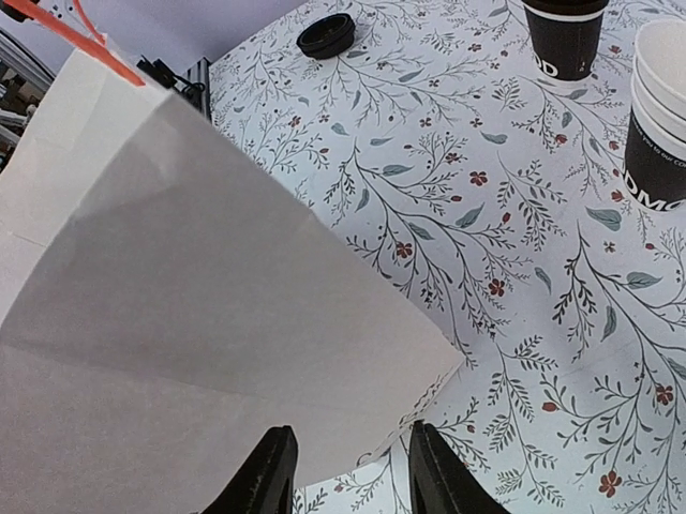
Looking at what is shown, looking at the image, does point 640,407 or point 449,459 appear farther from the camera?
point 640,407

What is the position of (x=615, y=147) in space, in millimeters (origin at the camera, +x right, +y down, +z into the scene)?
(251, -99, 264)

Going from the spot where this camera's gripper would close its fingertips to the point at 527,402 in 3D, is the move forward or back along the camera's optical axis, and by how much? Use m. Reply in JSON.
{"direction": "forward", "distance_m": 0.135}

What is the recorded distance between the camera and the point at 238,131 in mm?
504

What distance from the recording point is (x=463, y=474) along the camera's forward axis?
6.5 cm

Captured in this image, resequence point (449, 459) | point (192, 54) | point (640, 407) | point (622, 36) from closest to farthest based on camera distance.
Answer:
point (449, 459), point (640, 407), point (622, 36), point (192, 54)

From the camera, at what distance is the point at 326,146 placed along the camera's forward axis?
40.9 cm

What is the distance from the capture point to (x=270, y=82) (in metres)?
0.52

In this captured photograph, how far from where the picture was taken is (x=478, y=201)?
30.5cm

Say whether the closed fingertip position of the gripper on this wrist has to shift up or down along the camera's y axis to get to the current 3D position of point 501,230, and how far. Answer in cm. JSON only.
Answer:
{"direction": "up", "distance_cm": 7.2}

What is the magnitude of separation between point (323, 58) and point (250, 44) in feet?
0.80

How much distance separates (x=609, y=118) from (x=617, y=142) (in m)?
0.03

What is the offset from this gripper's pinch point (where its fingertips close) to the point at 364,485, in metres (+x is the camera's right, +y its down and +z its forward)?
(0.015, 0.131, 0.157)

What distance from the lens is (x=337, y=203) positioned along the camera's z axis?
36.9 cm

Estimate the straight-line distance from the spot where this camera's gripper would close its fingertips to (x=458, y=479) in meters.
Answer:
0.04

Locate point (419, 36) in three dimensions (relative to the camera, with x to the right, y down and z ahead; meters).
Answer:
(0.101, -0.293, 0.426)

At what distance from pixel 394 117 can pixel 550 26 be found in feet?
0.64

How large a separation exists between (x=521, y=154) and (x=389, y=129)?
0.476ft

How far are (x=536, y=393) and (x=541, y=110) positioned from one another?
0.27m

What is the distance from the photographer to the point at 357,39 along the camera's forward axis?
1.570 feet

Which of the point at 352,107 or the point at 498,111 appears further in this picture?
the point at 352,107

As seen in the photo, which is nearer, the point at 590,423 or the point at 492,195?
the point at 590,423

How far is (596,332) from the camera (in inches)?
8.80

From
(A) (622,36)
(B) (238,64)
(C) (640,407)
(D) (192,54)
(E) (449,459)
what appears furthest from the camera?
(D) (192,54)

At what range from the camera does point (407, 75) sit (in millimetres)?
403

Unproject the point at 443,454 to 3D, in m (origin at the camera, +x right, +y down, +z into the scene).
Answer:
(0.023, 0.046, 0.074)

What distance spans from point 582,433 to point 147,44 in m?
0.93
